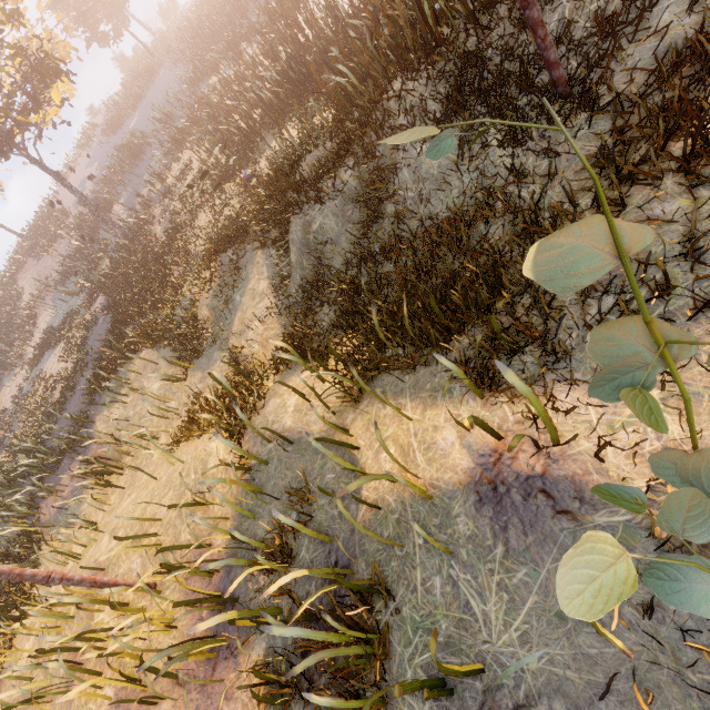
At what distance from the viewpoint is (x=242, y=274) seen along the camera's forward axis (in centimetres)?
1054

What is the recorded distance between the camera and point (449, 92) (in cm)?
607

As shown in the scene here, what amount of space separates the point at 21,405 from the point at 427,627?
28996 mm

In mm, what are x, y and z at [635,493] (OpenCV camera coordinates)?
(993, 490, 1259)

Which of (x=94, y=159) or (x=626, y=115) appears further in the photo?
(x=94, y=159)

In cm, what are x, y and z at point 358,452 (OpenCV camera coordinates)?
(5, 132, 482)

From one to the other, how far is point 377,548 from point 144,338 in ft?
38.2

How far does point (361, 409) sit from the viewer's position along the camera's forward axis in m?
4.93

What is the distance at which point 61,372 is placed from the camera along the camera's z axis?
19.8 m

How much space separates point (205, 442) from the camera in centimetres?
702

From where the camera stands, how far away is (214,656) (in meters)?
4.73

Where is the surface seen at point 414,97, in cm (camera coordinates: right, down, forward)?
(105, -456, 627)

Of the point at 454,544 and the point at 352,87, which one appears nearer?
the point at 454,544

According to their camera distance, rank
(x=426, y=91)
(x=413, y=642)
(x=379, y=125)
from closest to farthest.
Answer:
(x=413, y=642), (x=426, y=91), (x=379, y=125)

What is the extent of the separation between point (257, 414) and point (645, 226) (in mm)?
6307

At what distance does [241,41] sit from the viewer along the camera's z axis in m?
22.2

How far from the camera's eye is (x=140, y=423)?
11633mm

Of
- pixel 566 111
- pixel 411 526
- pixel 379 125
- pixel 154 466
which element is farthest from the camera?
pixel 154 466

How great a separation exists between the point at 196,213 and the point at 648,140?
52.0 ft

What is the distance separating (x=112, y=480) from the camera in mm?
11070

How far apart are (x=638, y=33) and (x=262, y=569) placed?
856cm

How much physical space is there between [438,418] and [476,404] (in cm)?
45

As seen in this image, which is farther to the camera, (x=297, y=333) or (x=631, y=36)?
(x=297, y=333)
